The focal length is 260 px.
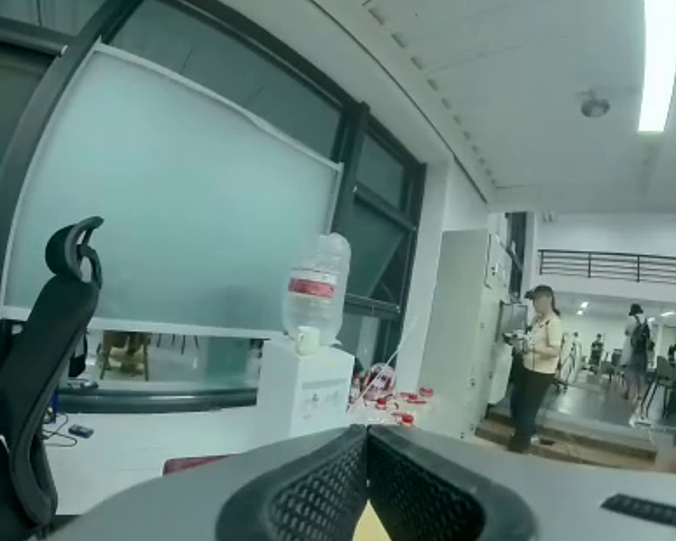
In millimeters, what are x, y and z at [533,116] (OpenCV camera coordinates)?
(1604, -1363, 1774)

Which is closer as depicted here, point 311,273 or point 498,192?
point 311,273

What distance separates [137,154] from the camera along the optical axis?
40.58 inches

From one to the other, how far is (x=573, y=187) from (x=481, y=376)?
244.5 cm

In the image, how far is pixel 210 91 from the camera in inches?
48.07

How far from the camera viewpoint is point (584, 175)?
2.14 meters

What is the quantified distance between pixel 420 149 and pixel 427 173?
0.894 feet

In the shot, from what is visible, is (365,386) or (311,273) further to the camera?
(365,386)

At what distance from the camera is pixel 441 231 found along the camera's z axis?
7.321 feet

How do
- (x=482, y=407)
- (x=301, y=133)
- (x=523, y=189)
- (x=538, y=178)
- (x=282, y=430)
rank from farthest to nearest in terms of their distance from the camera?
(x=523, y=189), (x=538, y=178), (x=482, y=407), (x=301, y=133), (x=282, y=430)

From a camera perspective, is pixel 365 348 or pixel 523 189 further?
pixel 523 189

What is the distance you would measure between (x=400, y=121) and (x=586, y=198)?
7.519 ft

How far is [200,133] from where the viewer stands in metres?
1.22

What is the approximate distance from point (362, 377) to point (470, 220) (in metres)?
2.04

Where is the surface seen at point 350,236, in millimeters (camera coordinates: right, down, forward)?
(93, -265, 2054)

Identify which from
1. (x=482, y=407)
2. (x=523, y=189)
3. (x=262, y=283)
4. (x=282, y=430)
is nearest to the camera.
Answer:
(x=282, y=430)

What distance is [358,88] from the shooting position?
1754mm

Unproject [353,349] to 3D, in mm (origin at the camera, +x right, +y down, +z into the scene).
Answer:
(146, 760, 2447)

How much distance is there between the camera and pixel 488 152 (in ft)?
8.03

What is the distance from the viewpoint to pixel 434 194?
7.784 ft

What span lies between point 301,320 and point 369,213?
131.2 centimetres

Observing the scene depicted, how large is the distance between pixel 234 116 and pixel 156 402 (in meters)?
1.53

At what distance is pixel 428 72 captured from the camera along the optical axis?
1.75m
